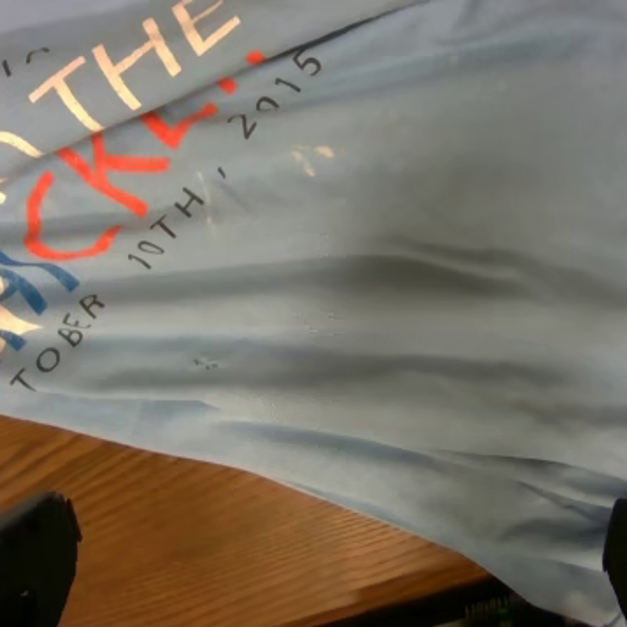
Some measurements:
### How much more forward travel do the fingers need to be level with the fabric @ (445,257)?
~21cm

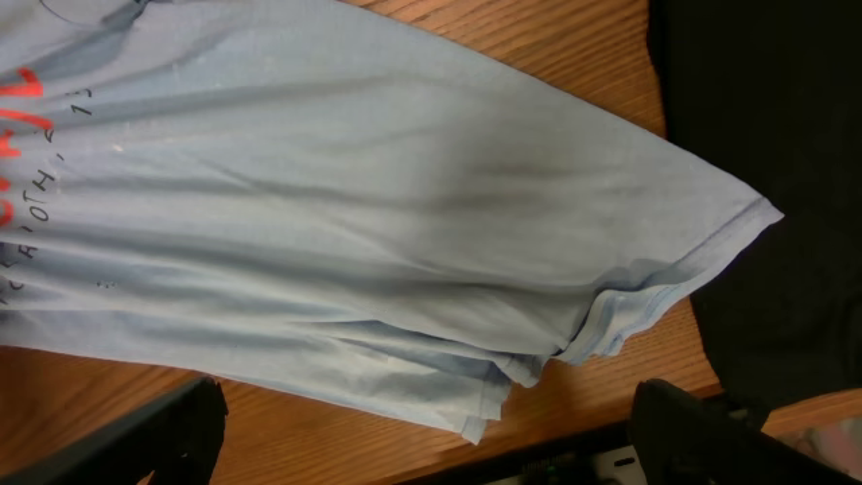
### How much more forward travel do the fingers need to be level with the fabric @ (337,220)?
~21cm

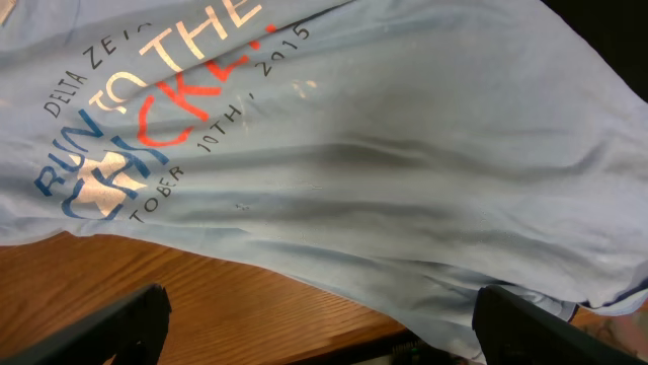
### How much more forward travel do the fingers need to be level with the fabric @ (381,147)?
~21cm

